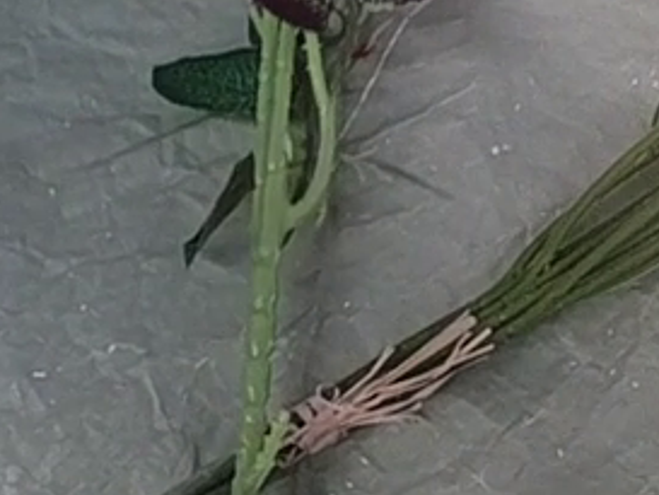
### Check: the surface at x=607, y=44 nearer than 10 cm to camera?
No.

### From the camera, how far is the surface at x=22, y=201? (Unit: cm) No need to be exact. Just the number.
19

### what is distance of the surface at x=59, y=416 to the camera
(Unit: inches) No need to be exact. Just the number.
6

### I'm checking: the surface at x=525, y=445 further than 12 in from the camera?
No.

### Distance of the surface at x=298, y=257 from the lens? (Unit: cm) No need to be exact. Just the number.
18

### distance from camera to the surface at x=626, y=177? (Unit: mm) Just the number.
188

